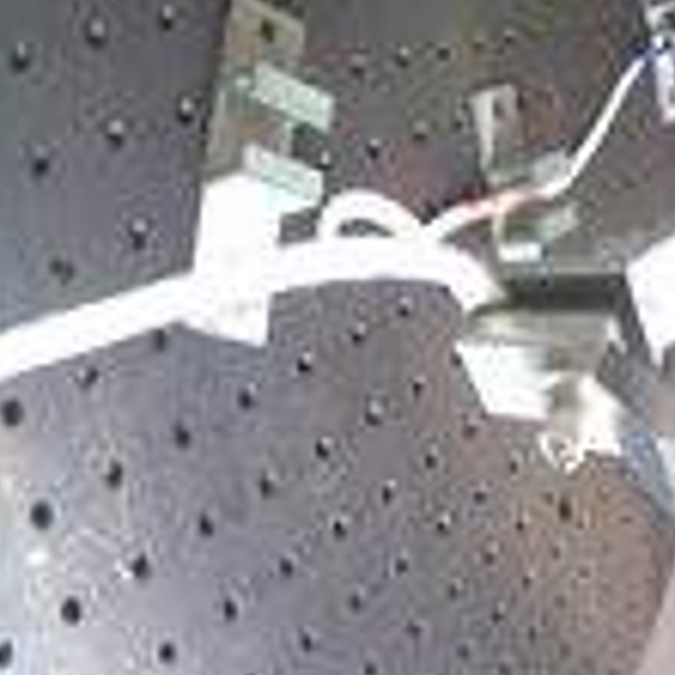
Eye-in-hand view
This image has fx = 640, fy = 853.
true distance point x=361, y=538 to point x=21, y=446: 0.125m
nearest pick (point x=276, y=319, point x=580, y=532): Point x=276, y=319
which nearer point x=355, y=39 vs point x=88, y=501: Point x=88, y=501
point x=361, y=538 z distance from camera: 0.235m
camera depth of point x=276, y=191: 0.187m
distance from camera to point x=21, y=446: 0.165m
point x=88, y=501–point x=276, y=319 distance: 0.077m
